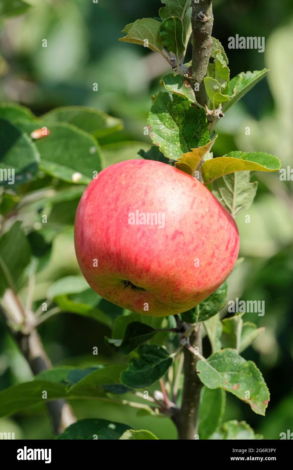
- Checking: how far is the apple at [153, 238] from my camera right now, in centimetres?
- Approx. 36.2 centimetres.
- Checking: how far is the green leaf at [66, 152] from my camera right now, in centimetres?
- Approx. 49.8 centimetres.
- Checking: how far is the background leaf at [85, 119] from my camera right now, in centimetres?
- Approx. 53.6 centimetres.
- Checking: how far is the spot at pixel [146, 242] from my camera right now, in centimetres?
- Approx. 36.2 centimetres.
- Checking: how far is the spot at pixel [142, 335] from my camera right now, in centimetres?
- Approx. 41.3 centimetres.
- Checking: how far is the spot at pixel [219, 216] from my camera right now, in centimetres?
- Approx. 37.5 centimetres.
